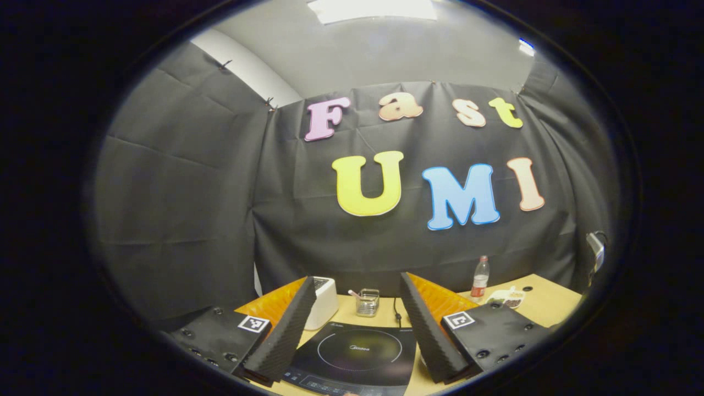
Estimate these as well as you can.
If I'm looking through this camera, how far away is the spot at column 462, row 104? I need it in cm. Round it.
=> 82 cm
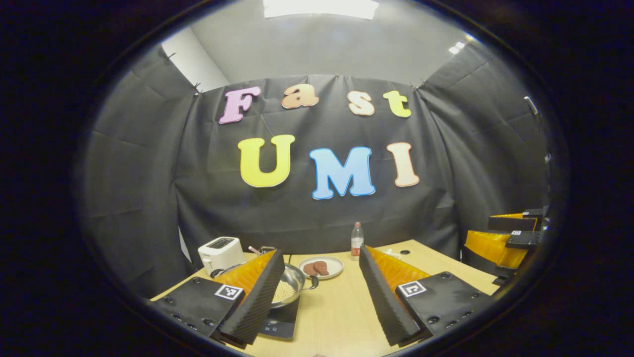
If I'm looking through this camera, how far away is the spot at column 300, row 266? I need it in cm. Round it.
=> 67 cm
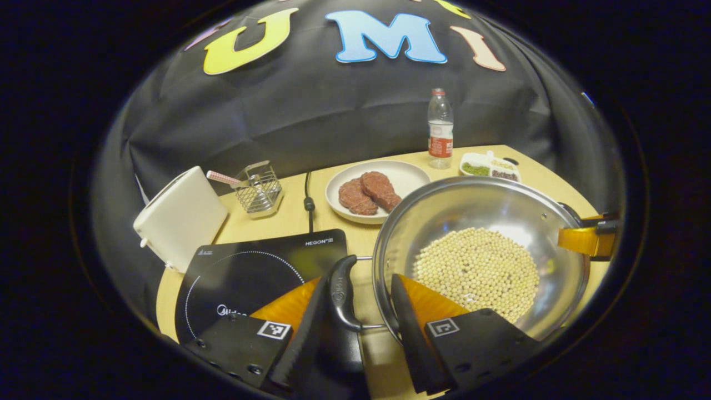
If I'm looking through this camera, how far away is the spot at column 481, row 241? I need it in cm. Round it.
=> 20 cm
